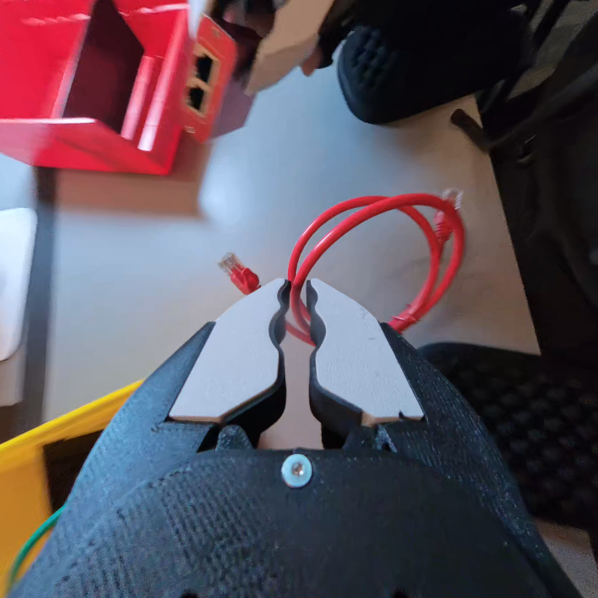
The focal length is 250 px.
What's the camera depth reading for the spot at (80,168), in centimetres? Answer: 37.1 cm
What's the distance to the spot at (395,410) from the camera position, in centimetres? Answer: 6.5 cm
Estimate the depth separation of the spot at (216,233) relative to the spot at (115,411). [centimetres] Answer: 8.9 cm
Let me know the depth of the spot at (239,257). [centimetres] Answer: 30.1 cm
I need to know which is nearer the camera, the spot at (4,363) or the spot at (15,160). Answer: The spot at (4,363)
